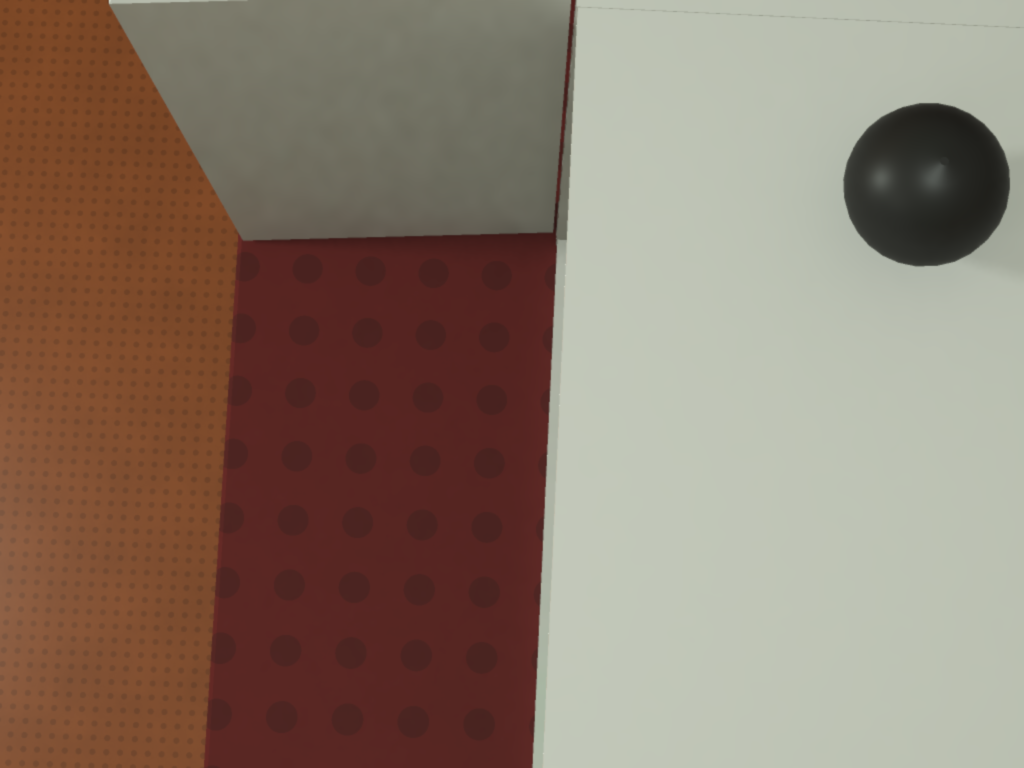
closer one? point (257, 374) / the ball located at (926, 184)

The ball located at (926, 184).

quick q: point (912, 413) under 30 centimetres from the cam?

No.

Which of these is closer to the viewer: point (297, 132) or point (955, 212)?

Point (955, 212).

